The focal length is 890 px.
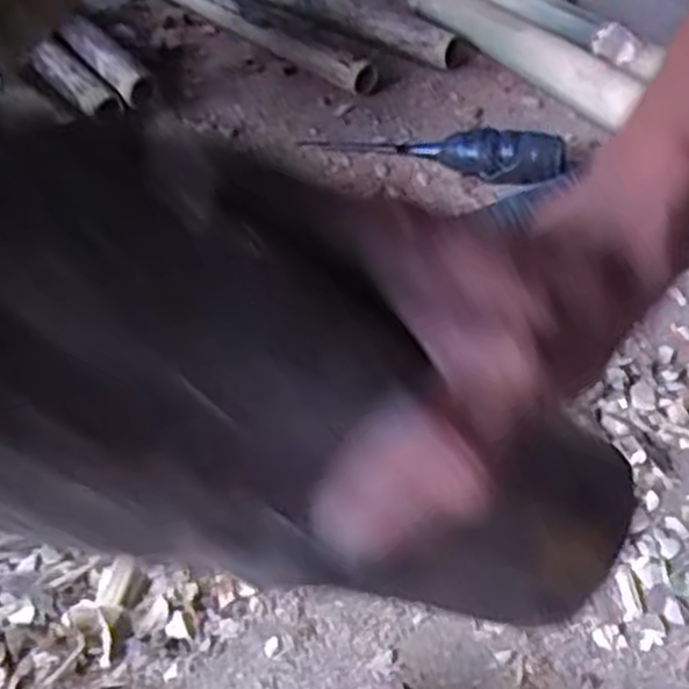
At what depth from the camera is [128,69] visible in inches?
26.78

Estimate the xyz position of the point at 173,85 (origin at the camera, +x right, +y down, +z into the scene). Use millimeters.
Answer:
(-134, -206, 711)

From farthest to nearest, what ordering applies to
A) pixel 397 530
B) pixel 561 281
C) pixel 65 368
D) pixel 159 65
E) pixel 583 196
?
pixel 159 65 > pixel 583 196 > pixel 561 281 > pixel 397 530 > pixel 65 368

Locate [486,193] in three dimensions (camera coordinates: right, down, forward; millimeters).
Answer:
(101, -107, 621)

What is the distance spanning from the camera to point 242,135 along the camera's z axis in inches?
26.92

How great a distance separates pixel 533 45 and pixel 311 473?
591 millimetres

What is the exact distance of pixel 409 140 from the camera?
0.670 meters

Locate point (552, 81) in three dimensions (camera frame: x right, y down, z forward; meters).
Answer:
(0.158, -0.199, 0.654)

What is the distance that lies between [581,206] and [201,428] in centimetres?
14.0

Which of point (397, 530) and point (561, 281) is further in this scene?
point (561, 281)

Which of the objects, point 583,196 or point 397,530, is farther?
point 583,196

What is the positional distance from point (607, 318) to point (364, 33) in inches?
23.12

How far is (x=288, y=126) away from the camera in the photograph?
682 millimetres

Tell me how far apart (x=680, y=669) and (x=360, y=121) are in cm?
44.4

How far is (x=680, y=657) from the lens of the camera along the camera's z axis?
0.430 metres

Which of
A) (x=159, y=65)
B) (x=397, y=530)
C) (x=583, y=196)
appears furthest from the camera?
(x=159, y=65)

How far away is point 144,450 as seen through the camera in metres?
0.150

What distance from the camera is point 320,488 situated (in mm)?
174

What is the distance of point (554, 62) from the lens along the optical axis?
2.167 ft

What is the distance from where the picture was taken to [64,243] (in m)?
0.137

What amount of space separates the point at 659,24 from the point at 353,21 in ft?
0.976

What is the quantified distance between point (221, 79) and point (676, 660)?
1.777 feet
